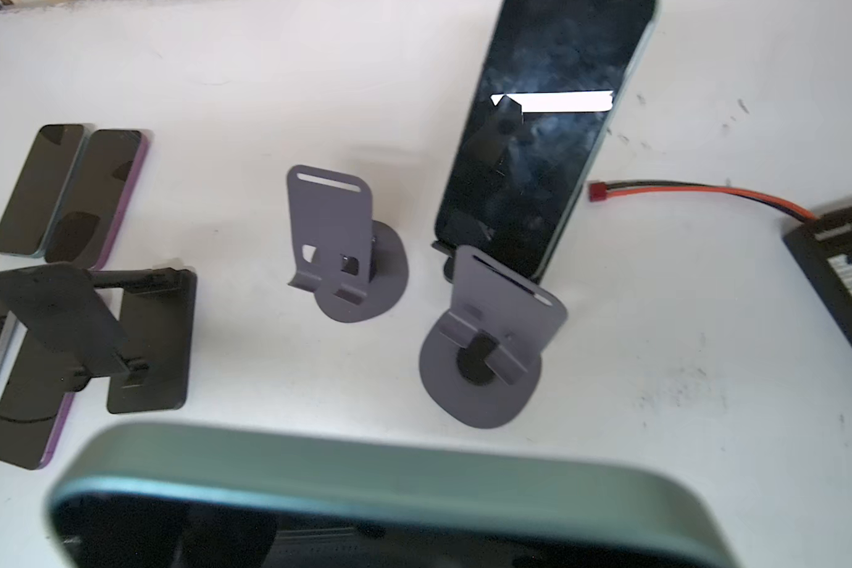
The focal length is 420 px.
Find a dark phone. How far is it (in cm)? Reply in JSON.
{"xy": [33, 209], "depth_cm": 45.1}
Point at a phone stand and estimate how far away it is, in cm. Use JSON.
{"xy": [349, 250], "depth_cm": 28.1}
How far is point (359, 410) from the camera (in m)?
0.316
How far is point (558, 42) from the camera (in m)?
0.207
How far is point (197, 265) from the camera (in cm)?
39.1
